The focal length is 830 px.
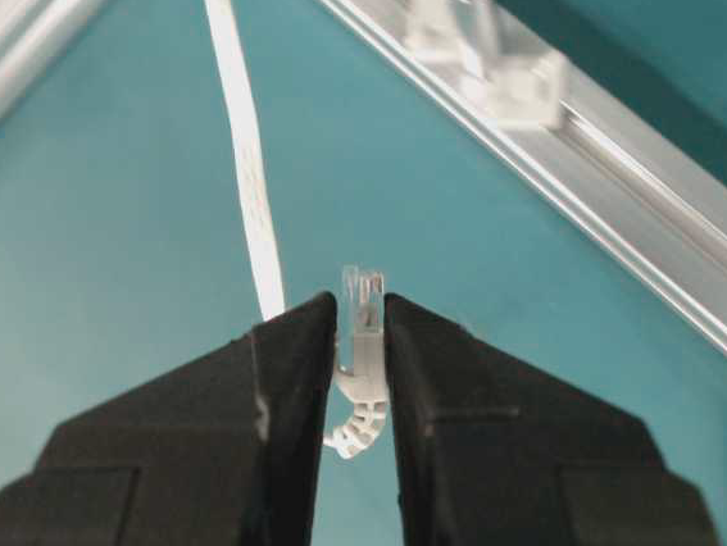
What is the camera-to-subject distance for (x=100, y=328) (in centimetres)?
29.4

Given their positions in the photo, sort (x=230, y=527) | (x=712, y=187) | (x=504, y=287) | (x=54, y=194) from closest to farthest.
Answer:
(x=230, y=527) < (x=712, y=187) < (x=504, y=287) < (x=54, y=194)

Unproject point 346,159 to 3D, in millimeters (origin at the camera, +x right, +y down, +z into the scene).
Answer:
(-6, -38, 280)

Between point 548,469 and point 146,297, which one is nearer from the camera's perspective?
point 548,469

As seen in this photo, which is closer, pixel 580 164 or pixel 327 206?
pixel 580 164

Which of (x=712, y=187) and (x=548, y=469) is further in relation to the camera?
(x=712, y=187)

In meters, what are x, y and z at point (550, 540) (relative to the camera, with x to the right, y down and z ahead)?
(0.015, 0.022, 0.068)

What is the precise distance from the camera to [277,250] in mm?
281

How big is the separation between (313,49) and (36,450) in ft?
0.56

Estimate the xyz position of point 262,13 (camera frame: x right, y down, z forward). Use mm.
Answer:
(-35, -91, 294)

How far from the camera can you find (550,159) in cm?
24.0

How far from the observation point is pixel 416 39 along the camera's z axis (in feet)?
0.83

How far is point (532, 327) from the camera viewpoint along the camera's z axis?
258 mm

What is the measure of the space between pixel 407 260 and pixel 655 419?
90mm

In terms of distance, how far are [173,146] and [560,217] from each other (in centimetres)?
13.6

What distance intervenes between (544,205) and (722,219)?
5.5cm

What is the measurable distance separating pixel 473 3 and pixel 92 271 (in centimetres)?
16.0

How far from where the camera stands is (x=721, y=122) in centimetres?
25.2

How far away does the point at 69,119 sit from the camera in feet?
1.01

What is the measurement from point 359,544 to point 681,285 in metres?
0.12

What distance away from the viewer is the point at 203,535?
67 mm

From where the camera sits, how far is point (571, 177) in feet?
0.78

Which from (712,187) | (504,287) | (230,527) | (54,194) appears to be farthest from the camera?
(54,194)
